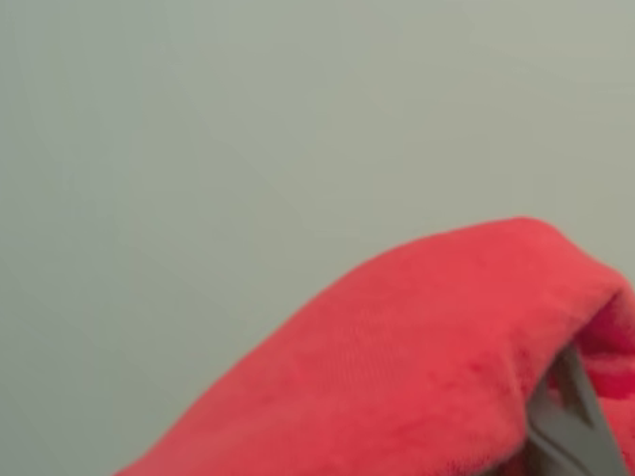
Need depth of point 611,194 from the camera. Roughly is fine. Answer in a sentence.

Measured from the camera, point 611,194 is 22 in away.

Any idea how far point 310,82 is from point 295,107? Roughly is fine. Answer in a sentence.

The 3D distance between point 310,82 and point 295,107 comes to 1 in.

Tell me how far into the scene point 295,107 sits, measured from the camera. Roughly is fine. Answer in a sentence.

Point 295,107 appears at a camera distance of 24 in.

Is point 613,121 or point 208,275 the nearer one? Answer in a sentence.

Looking at point 613,121 and point 208,275, the camera sits closer to point 613,121.

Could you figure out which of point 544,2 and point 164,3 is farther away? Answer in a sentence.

In this photo, of point 544,2 and point 164,3, the more distant one is point 164,3.

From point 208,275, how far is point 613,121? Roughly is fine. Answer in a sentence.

distance from point 208,275 to point 613,121 is roughly 16 in

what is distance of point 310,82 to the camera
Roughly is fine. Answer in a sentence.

In camera coordinates, point 310,82 has a depth of 24 in.

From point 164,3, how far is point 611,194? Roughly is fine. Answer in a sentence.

The estimated distance from point 611,194 to point 164,3 is 16 in.

